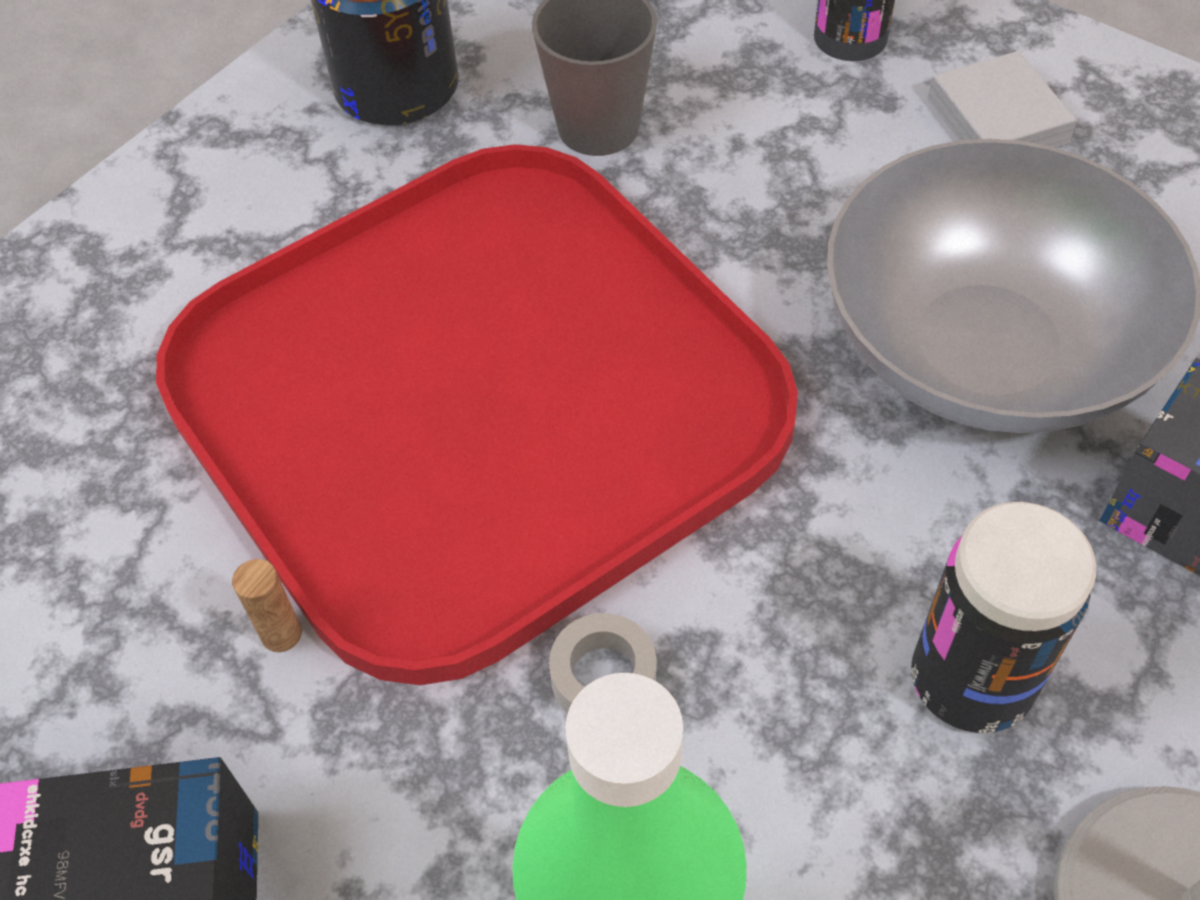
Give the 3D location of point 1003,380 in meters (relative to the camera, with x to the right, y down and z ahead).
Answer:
(0.227, -0.039, 0.777)

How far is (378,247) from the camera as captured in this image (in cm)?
84.8

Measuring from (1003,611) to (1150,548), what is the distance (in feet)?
0.631

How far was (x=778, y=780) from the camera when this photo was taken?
2.151 ft

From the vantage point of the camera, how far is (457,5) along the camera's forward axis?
0.979 meters

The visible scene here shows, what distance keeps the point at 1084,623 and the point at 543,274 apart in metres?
0.365

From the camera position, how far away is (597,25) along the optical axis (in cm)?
87.6

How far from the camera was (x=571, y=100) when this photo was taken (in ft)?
2.783

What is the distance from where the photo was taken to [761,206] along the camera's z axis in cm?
86.2

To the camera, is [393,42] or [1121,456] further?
[393,42]

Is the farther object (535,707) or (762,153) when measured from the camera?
(762,153)

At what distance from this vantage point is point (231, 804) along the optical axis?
60.5 centimetres

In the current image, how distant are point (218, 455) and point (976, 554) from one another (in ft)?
1.361

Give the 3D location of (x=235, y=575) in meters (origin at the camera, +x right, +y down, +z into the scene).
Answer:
(-0.173, 0.060, 0.658)

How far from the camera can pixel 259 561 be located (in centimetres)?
66.2

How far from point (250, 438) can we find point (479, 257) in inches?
7.04

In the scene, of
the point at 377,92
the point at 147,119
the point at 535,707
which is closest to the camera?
the point at 535,707
